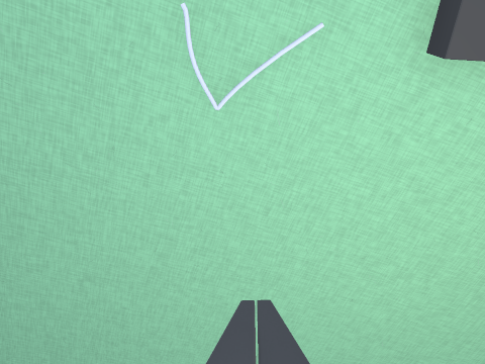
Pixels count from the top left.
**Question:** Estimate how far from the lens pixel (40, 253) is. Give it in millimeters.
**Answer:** The depth is 438 mm.

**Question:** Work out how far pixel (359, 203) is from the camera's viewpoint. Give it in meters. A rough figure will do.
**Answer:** Depth: 0.39 m.

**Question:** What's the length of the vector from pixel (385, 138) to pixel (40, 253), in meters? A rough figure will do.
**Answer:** About 0.42 m, straight-line.

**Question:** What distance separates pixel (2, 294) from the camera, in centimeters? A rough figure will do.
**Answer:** Roughly 47 cm.

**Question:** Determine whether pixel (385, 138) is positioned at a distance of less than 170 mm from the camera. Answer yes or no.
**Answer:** No.

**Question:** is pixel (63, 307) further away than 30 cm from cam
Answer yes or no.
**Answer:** Yes.

